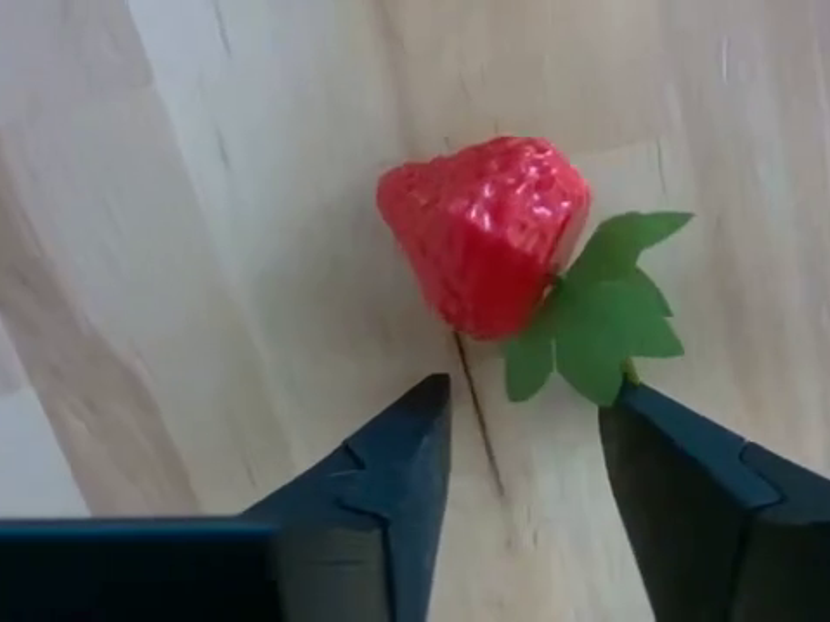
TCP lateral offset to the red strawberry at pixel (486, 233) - Left: 1.0 cm.
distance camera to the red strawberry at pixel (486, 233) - 8.4 cm.
